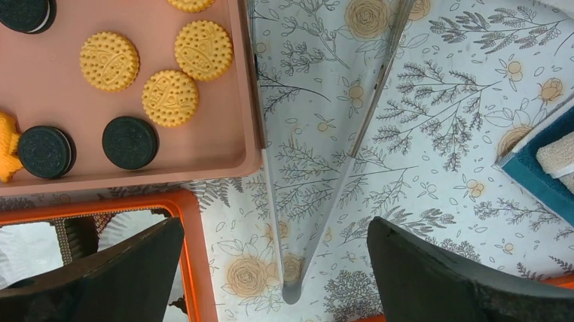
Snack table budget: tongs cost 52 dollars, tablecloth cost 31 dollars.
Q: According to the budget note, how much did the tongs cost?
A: The tongs cost 52 dollars.
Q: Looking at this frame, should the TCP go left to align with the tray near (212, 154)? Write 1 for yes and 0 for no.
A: 1
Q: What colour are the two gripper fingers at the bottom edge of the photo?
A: Black
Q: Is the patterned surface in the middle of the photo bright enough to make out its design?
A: Yes, it is lit well enough for the design to be seen clearly.
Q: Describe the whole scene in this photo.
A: A pinkish tray holding round yellow biscuits and dark round cookies sits at the upper left on a pale cloth with a floral and leaf print. A pair of long metal tongs lies open in the middle, with part of an orange-rimmed container at the lower left and a blue item at the right edge. Two dark gripper fingers reach in from the bottom.
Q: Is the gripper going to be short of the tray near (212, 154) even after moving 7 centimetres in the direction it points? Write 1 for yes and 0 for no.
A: 1
